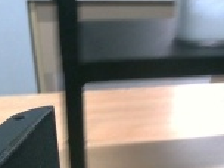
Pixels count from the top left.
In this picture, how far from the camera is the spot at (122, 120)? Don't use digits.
Fifty-one centimetres.

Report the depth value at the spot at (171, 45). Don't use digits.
Twenty-five centimetres.

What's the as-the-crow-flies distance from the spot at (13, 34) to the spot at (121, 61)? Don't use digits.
One hundred forty-six centimetres.

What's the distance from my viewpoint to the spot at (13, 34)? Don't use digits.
One hundred fifty-nine centimetres.

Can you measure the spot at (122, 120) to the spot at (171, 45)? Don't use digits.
Twenty-seven centimetres.

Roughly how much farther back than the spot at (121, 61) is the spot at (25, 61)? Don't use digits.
One hundred forty-two centimetres.

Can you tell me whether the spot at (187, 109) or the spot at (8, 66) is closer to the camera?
The spot at (187, 109).

